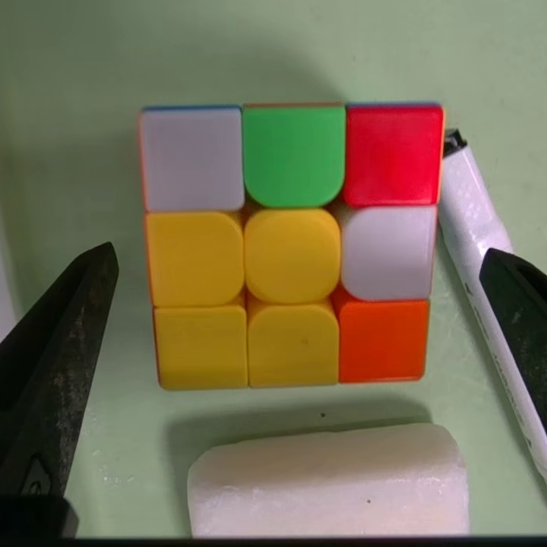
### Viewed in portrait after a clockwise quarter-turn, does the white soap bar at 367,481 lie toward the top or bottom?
bottom

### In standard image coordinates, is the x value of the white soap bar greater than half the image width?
yes

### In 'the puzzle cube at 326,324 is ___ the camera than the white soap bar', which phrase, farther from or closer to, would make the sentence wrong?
farther from

